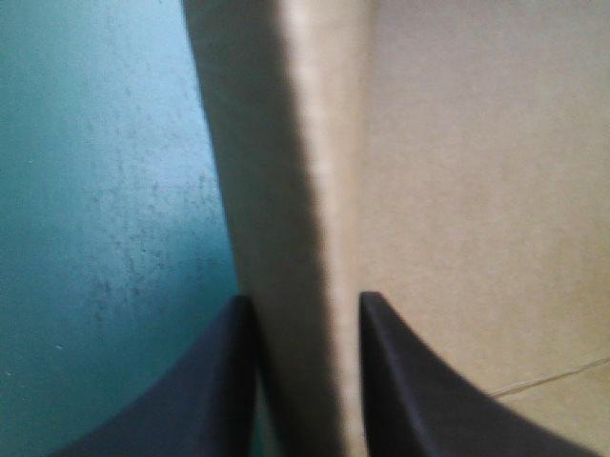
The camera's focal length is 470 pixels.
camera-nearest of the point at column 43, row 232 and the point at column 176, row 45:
point at column 43, row 232
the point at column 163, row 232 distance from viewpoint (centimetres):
32.9
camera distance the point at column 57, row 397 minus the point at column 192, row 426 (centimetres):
22.6
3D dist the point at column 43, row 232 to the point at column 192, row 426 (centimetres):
28.5
